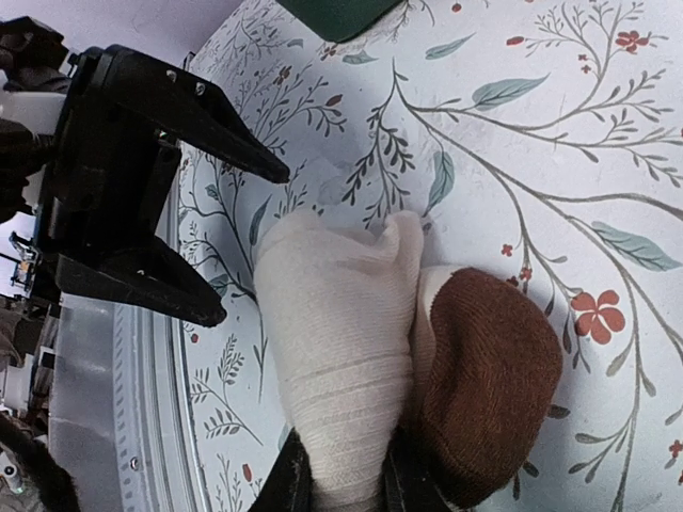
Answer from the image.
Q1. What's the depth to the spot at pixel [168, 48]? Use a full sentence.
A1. The spot at pixel [168, 48] is at a depth of 52.4 centimeters.

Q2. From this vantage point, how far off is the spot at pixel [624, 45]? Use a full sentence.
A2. Looking through the camera, the spot at pixel [624, 45] is about 9.1 centimeters away.

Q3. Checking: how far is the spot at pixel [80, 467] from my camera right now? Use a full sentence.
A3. From the viewpoint of this photo, the spot at pixel [80, 467] is 28.3 centimeters away.

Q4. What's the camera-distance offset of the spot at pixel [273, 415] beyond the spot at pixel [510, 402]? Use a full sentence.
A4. Seen from the camera, the spot at pixel [273, 415] lies further off than the spot at pixel [510, 402] by about 6.6 centimeters.

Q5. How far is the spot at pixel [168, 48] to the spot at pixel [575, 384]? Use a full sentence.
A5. The straight-line distance between the spot at pixel [168, 48] and the spot at pixel [575, 384] is 70.4 centimeters.

